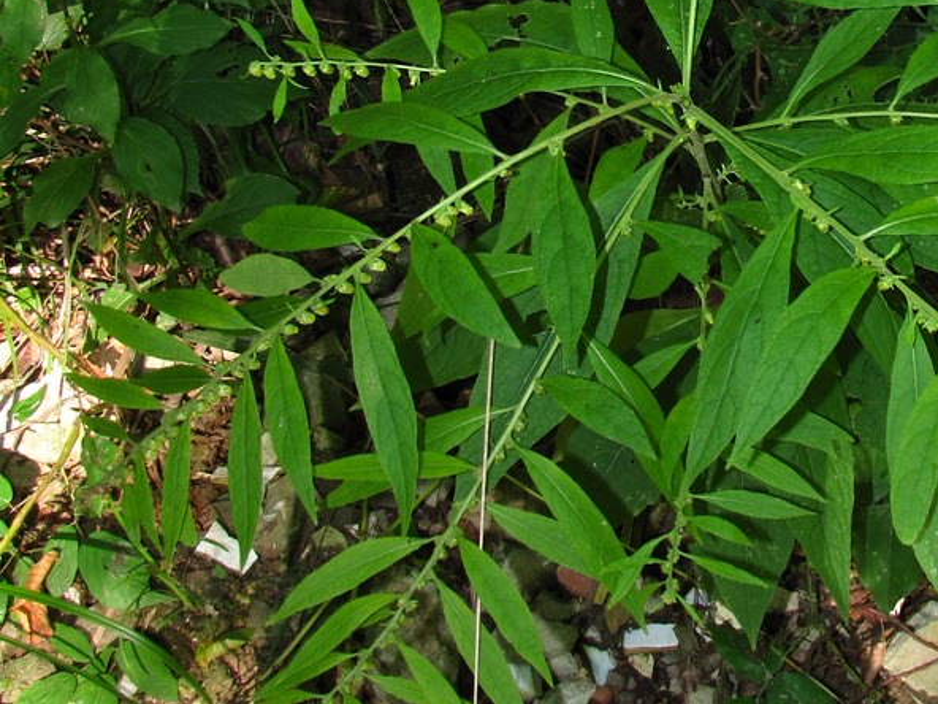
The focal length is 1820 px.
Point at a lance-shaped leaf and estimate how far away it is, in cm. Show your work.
Position in the image: (739, 348)
Edge pixels: (691, 478), (793, 214)
Size in pixels = √((793 − 691)² + (478 − 214)²) = 283 px
Physical size ≈ 10.8 cm
Depth = focal length × physical size ÷ size in pixels = 1820 × 10.8 ÷ 283 = 69.5 cm
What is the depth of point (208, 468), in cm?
101.9
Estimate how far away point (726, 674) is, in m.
1.003
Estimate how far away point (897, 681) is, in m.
1.010
